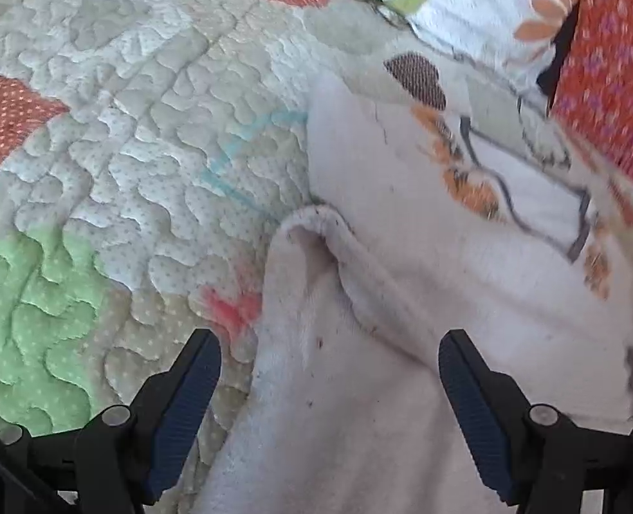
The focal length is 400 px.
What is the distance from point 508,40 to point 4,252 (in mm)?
506

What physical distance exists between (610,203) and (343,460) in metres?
0.503

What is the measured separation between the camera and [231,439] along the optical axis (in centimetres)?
14.3

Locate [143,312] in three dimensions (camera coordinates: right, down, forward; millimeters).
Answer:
(-70, 23, 149)

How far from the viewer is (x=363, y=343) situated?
19.2 centimetres

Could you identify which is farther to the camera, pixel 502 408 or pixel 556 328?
pixel 556 328

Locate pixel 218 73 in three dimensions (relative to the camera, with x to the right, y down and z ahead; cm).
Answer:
(-6.6, -12.1, 23.6)

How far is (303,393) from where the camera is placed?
16.6 centimetres

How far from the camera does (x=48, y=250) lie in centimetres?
13.9

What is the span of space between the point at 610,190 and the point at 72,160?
623mm

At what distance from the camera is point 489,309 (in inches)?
8.59

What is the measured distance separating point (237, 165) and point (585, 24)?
547 mm

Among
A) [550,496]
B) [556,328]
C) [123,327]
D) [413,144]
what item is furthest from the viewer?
[413,144]

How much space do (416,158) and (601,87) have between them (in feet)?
1.507

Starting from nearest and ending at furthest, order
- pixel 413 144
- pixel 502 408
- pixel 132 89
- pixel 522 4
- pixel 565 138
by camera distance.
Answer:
pixel 502 408, pixel 132 89, pixel 413 144, pixel 522 4, pixel 565 138

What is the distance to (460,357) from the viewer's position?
0.314 feet

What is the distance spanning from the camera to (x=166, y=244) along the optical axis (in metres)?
0.169

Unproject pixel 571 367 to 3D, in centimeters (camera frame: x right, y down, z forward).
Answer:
(17.6, 8.0, 22.7)

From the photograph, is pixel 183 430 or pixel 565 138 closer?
pixel 183 430

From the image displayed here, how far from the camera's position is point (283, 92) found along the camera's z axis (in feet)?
0.843

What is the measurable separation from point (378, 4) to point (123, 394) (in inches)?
16.68

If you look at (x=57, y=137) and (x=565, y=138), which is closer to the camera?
(x=57, y=137)

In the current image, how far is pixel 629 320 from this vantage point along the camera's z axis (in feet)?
1.063
